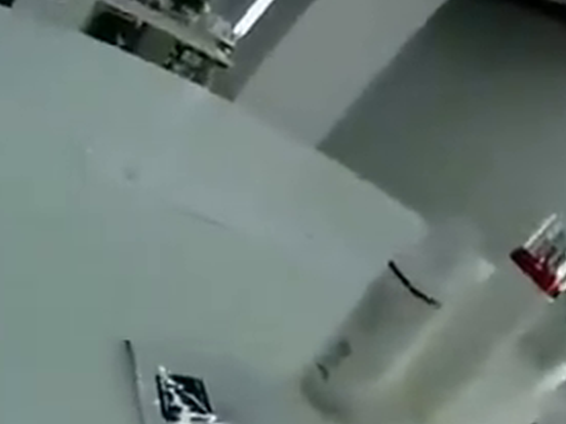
> Depth to the point at (x=279, y=33), please. Report lengths in feet. Roughly is fine. Leave out the unit.
8
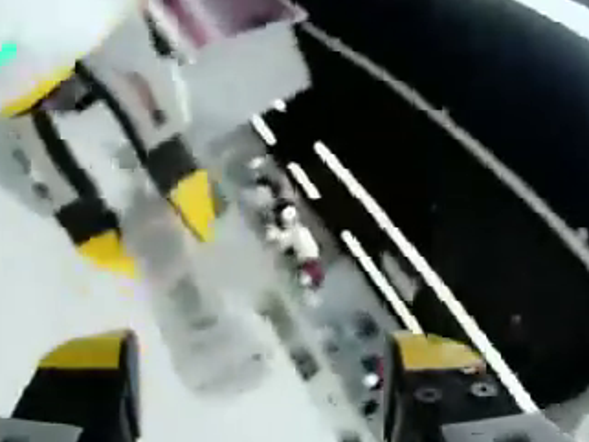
> Depth to the point at (x=564, y=329), please. Report lengths in feet. Roughly is fine. Leave out the unit.
9
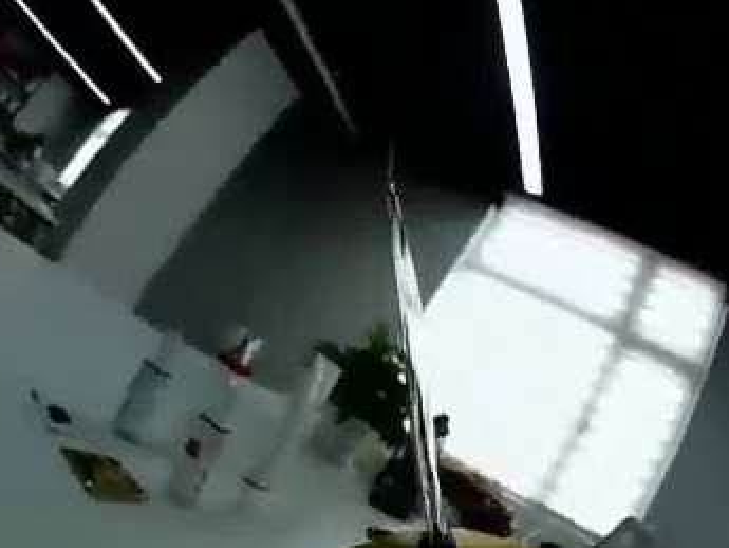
> Depth to the point at (x=484, y=309), please. Report lengths in feet. Roughly is fine. Leave out the unit.
8
